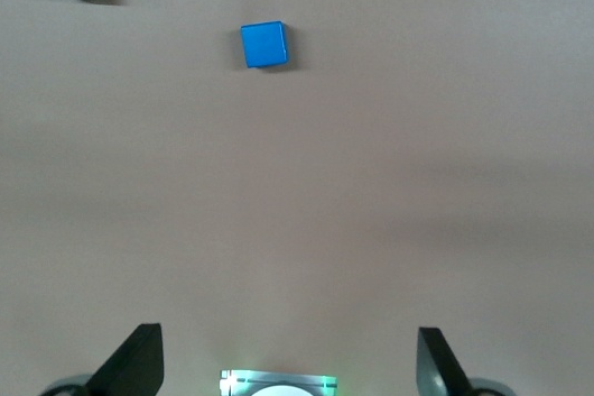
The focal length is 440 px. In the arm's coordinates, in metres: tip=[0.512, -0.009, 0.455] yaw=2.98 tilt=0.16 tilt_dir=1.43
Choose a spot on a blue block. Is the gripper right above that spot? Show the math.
Blue block: pixel (265, 39)
Going straight down, the gripper lands at: (311, 131)
Offset right in the picture ≈ -0.051 m
Offset up in the picture ≈ 0.121 m
Picture right, in the arm's axes = (cos(yaw), sin(yaw)) = (cos(2.98), sin(2.98)) = (-0.987, 0.161)
Picture up, in the arm's axes = (-sin(yaw), cos(yaw)) = (-0.161, -0.987)
Move = offset right × picture right + offset up × picture up = -0.051 × (-0.987, 0.161) + 0.121 × (-0.161, -0.987) = (0.031, -0.128) m
New position = tip + move = (0.512, -0.009) + (0.031, -0.128) = (0.543, -0.137) m
Length of the move = √(0.031² + (-0.128)²) = 0.132 m
Lined up (within 0.02 m)? 0.132 ≥ 0.02, so no
